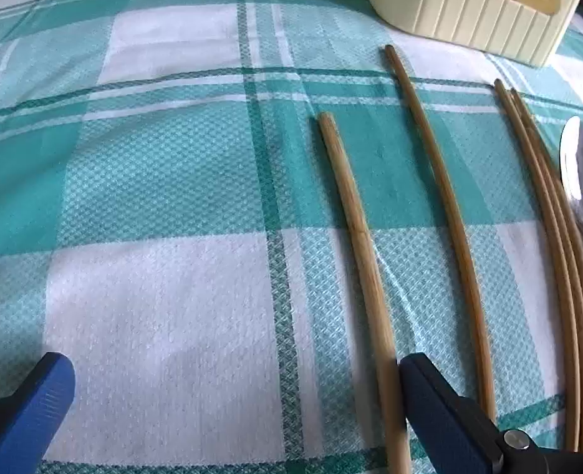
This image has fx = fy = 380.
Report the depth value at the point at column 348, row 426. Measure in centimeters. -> 10.4 centimeters.
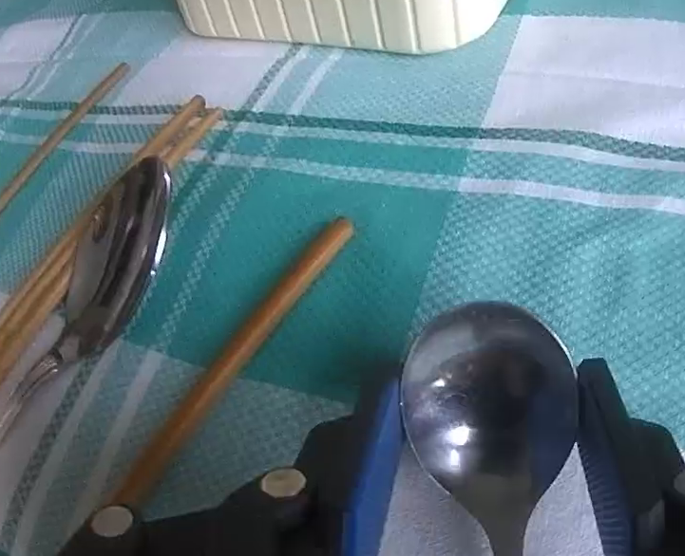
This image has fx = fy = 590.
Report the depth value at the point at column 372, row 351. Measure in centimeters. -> 14.7 centimeters.
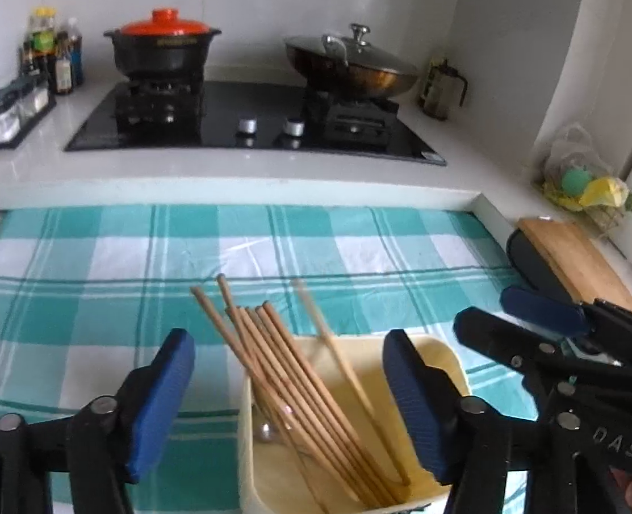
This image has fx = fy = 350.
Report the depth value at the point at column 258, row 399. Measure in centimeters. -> 21.3 centimeters.
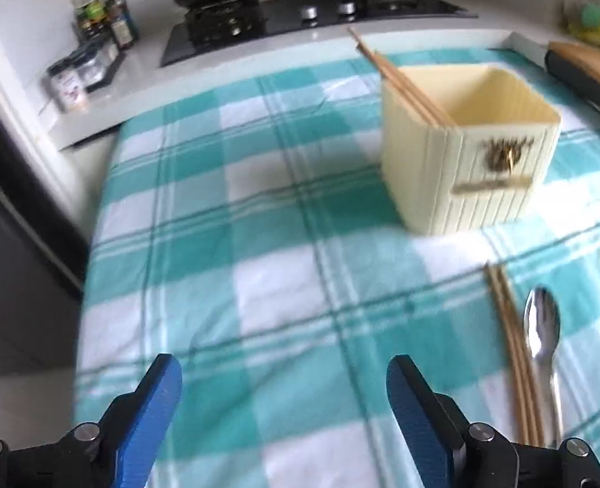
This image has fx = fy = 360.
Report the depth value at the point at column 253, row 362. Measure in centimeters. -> 28.4 centimeters.
